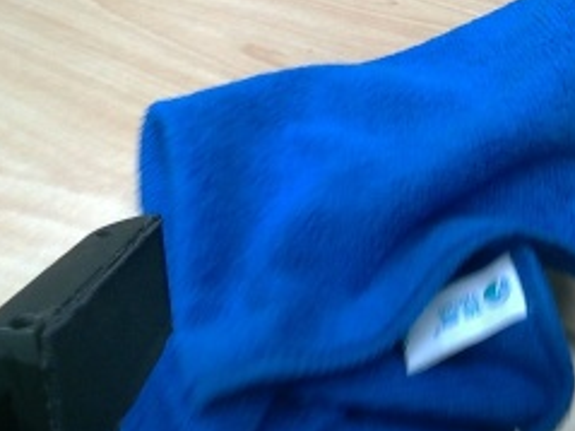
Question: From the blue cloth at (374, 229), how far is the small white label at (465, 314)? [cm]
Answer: 3.2 centimetres.

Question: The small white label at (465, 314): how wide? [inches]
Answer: 0.6 inches.

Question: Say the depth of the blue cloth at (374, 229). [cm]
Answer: 13.9 centimetres.

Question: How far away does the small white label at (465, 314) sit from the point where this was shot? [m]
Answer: 0.132 metres.

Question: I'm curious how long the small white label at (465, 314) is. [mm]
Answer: 34 millimetres.

